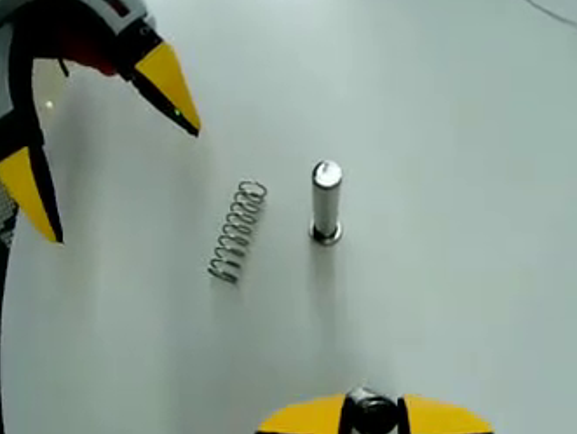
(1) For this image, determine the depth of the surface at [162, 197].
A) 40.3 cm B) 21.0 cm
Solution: B)
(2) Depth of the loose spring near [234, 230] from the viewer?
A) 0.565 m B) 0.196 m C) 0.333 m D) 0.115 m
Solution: B)
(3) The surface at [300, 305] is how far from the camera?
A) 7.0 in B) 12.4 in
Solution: A)
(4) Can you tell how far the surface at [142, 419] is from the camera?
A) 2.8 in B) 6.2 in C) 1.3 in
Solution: B)
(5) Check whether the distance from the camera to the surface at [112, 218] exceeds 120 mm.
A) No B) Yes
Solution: B)
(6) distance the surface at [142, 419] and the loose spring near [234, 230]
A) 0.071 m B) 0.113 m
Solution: B)
